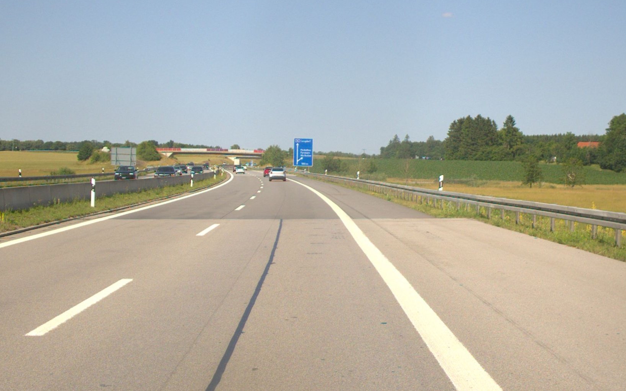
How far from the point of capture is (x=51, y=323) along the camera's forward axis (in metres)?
13.0

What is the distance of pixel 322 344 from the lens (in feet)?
37.7

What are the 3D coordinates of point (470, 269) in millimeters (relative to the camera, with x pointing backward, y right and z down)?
(-20022, 2397, 1119)

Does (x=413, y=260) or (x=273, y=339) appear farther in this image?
(x=413, y=260)

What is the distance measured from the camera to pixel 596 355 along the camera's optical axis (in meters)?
10.9

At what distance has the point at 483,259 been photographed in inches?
879

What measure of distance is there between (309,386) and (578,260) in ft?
43.4

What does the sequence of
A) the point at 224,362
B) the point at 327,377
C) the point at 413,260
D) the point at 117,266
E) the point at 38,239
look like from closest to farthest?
the point at 327,377
the point at 224,362
the point at 117,266
the point at 413,260
the point at 38,239

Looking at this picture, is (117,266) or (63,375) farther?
(117,266)

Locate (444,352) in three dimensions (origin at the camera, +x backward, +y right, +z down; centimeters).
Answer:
(-1133, 113, 135)

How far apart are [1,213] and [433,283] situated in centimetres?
1841

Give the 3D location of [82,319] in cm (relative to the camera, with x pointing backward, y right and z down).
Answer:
(-1369, -239, 128)

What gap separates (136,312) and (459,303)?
372cm

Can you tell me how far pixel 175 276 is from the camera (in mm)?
18751

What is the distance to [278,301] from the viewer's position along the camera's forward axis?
1528cm

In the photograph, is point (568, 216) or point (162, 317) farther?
point (568, 216)

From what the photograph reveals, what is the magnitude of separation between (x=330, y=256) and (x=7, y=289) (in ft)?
25.0

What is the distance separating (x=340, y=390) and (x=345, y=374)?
0.79 meters

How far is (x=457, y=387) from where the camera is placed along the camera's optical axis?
9.42m

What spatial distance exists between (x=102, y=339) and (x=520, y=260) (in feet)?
38.0

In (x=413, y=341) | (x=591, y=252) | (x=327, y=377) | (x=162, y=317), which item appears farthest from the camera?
(x=591, y=252)

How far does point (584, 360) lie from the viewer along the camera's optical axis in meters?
10.6

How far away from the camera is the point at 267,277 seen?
18.8 metres
